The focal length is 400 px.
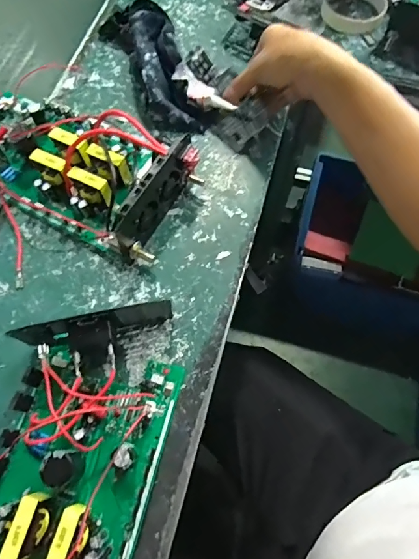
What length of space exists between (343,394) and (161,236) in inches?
32.03

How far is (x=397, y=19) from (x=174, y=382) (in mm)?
523

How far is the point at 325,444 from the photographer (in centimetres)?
49.6

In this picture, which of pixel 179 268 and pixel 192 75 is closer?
pixel 179 268

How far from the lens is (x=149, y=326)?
1.255 feet

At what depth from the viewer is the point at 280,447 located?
0.503 m

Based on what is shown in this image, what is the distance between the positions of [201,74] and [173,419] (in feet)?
1.312

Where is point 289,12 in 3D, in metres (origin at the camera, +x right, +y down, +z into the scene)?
(0.113, -0.376, 0.553)

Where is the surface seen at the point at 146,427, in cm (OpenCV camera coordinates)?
(-5.5, 13.0, 34.8)

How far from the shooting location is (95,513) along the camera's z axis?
1.052 feet

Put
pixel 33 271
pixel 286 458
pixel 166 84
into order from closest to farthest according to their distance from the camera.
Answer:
1. pixel 33 271
2. pixel 166 84
3. pixel 286 458

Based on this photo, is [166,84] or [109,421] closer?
[109,421]

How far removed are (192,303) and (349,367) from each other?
0.813m

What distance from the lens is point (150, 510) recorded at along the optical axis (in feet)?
1.065

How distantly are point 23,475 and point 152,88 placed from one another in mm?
404

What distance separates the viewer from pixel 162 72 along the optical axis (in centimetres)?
44.6

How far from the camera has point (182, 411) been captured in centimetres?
35.7

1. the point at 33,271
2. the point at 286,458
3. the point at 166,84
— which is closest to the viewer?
the point at 33,271

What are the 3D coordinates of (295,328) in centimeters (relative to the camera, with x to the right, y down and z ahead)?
(25.9, 14.7, 120.1)

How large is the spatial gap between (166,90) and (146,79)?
25 mm

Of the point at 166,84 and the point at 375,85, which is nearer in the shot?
the point at 375,85

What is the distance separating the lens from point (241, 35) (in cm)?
53.3

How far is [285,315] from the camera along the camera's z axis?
3.969 feet
